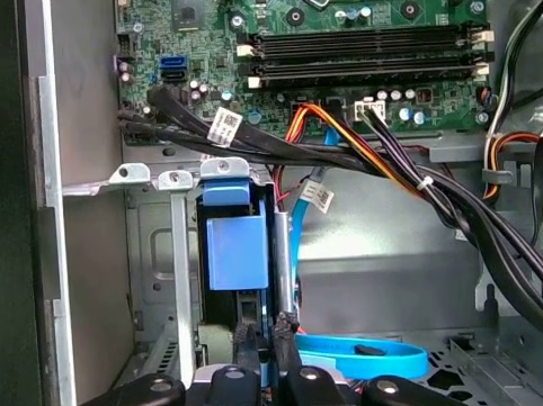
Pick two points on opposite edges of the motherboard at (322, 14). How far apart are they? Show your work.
Real size ≈ 24.3 cm
Edge pixels: (117, 14), (487, 14)
Apparent size = 487 − 117 = 370 px
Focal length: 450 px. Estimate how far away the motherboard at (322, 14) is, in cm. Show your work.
Distance = focal length × real size / apparent size = 450 × 24.3 / 370 = 29.6 cm
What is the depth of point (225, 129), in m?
0.23
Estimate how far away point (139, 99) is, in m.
0.30
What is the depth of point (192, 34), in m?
0.30
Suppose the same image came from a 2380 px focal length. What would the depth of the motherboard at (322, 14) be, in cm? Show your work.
Distance = focal length × real size / apparent size = 2380 × 24.3 / 370 = 156.3 cm
